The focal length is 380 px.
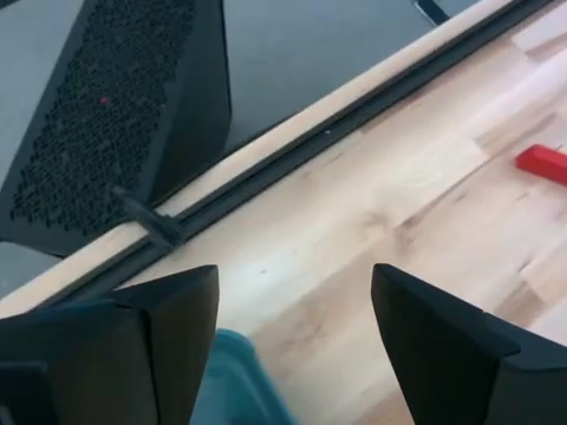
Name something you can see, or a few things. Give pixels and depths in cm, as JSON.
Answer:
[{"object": "dark frame rail", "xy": [268, 177], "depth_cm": 33.9}, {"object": "black perforated box", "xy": [115, 106], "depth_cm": 63.4}]

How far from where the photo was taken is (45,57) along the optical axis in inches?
51.58

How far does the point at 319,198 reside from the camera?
34.6 centimetres

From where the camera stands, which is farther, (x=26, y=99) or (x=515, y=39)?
(x=26, y=99)

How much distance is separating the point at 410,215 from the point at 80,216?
48.2 centimetres

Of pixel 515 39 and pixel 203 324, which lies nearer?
pixel 203 324

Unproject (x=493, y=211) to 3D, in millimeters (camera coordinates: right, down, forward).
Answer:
(190, 0, 359)

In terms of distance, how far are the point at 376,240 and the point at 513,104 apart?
20.6cm

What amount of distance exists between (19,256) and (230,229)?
1096 mm

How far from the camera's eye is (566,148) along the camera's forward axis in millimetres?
386

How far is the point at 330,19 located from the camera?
143.9 cm

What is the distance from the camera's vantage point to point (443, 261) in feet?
1.12

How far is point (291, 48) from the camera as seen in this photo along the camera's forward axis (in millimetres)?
1389

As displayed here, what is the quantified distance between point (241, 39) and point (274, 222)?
1237 mm

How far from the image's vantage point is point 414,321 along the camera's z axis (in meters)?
0.08

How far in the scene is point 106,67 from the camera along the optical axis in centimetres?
65.2

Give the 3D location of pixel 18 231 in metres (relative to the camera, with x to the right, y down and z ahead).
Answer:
(-0.404, 0.030, 0.554)

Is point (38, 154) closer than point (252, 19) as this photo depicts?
Yes
